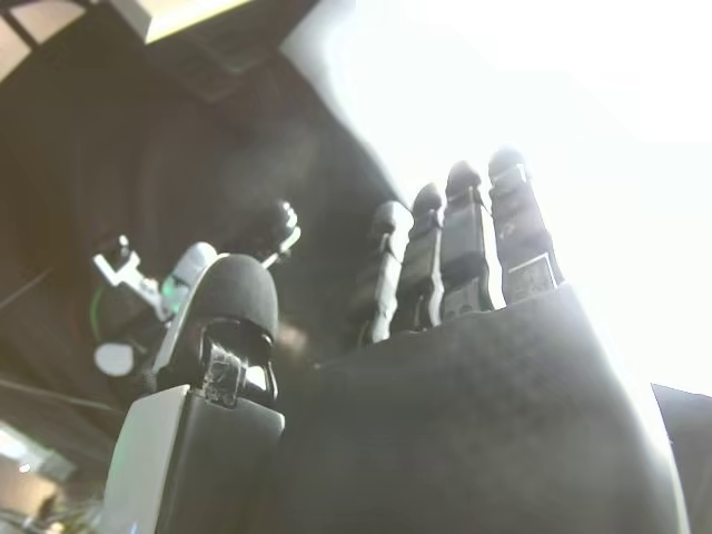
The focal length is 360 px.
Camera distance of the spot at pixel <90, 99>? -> 0.790 m
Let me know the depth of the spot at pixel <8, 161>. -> 0.771 m
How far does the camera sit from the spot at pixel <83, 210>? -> 0.838 m
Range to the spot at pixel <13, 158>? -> 0.773 m
